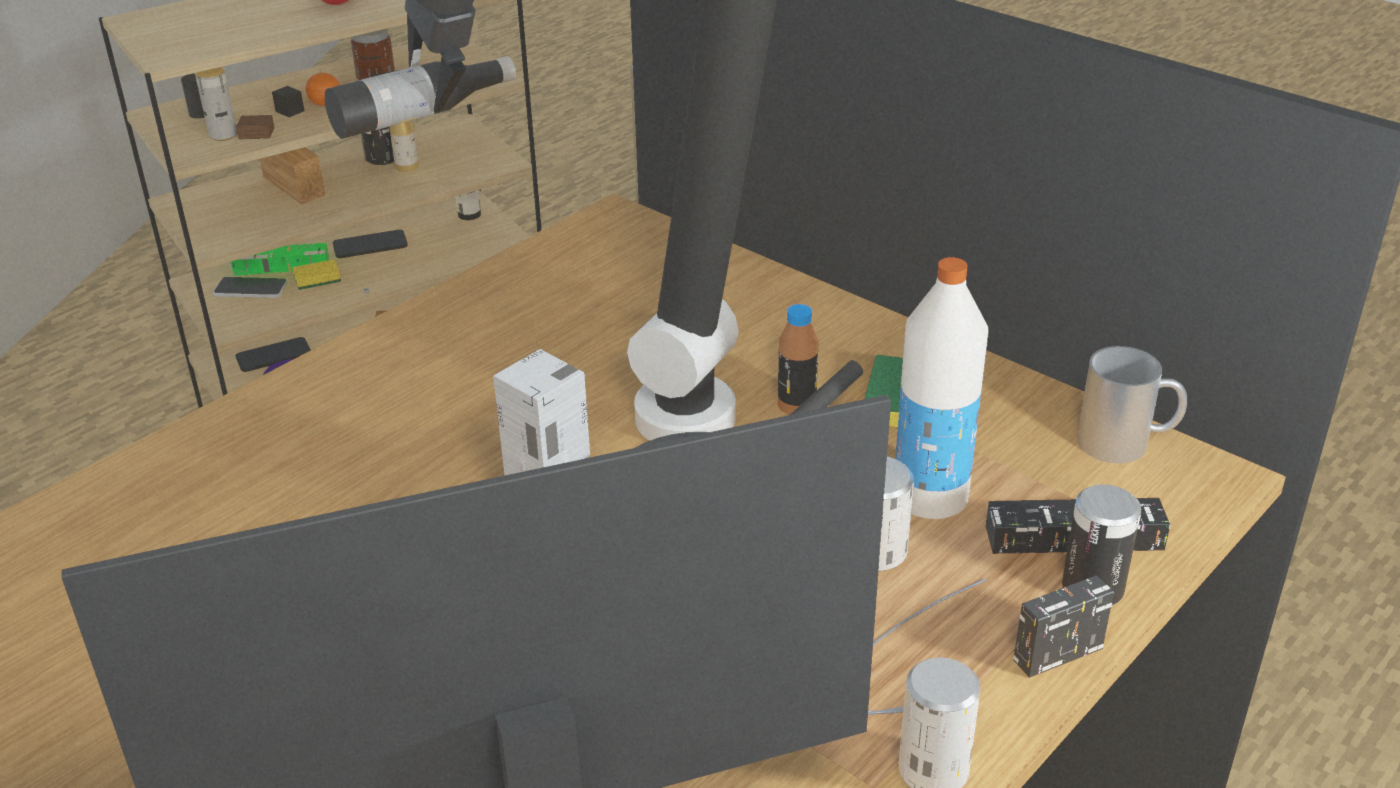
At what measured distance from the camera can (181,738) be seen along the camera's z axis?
1.032 metres

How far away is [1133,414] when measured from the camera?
1756 mm

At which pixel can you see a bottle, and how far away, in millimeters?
(941, 393), 1616 millimeters

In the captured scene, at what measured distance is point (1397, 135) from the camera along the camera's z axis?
1572 millimetres

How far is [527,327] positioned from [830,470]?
103.8cm

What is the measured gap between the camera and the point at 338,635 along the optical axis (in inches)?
40.37

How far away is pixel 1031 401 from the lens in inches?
74.90

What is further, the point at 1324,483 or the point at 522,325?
the point at 1324,483

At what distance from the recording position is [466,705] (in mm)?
1101

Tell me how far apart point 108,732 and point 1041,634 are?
924mm

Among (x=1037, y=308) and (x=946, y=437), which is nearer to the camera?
(x=946, y=437)

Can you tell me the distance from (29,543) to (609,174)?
2852 millimetres

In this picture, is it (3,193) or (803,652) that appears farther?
(3,193)

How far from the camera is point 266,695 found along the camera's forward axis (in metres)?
1.035

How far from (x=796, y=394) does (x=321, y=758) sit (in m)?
0.914

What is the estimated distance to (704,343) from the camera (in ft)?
5.791

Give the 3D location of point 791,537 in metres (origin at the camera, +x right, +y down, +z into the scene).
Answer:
(0.068, 0.106, 1.112)

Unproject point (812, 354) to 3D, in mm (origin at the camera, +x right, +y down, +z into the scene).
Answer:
(138, -48, 1839)

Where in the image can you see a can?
(938, 724)
